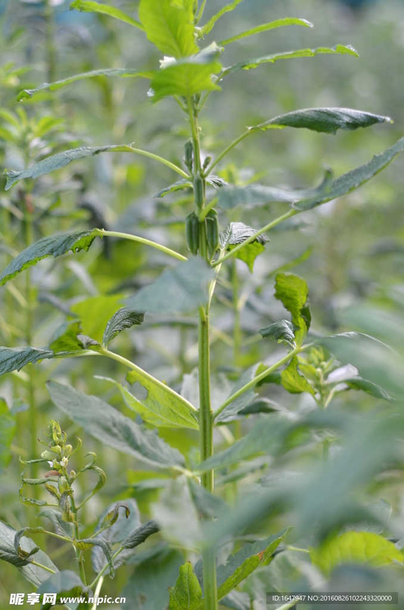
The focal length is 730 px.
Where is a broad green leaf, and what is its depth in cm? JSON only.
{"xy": [324, 120], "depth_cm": 38.2}
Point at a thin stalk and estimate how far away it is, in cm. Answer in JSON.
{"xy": [140, 240], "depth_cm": 39.4}
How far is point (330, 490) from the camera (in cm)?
25.2
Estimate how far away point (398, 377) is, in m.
0.284
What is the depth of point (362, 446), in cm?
26.2
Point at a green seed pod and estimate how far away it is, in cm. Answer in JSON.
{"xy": [211, 232], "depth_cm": 39.2}
